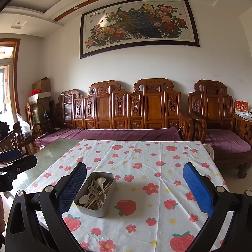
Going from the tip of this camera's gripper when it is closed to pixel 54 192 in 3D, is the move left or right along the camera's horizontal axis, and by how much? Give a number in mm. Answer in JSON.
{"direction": "left", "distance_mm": 64}

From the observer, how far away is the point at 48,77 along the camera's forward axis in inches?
76.45

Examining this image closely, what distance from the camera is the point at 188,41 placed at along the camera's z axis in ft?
3.771

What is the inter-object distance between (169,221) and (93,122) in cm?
163.7

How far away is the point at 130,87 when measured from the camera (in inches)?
62.72

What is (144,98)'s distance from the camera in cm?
151.3

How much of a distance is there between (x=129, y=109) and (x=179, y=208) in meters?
1.364

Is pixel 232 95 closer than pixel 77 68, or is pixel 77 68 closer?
pixel 232 95

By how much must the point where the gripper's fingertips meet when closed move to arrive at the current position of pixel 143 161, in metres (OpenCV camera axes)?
(0.092, 0.164, 0.536)

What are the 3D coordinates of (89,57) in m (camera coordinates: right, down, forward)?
(-0.594, -1.087, 1.618)

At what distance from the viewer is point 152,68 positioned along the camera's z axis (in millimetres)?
1436

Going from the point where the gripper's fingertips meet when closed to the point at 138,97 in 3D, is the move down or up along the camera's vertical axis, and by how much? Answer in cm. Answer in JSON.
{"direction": "up", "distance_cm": 42.1}

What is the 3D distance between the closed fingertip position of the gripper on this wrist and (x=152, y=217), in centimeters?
34.0

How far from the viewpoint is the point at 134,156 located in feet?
2.389

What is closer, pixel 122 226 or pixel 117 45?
pixel 122 226

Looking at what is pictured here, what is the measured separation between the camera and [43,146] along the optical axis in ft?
4.723

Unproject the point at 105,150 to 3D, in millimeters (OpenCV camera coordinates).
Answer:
(-147, 176, 823)

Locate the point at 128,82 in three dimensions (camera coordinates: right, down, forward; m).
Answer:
(0.022, -0.610, 1.583)

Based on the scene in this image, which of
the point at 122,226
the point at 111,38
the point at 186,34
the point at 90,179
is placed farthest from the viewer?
the point at 111,38

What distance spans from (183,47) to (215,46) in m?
0.518

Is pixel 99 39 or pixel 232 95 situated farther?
pixel 99 39

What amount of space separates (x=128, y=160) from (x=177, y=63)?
1388 millimetres

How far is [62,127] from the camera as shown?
194.3 cm

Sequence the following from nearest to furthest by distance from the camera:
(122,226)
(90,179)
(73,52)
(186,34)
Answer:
(122,226), (90,179), (186,34), (73,52)

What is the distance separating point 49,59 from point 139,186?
2.697m

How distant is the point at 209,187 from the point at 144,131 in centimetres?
134.1

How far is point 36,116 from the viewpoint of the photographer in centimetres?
170.3
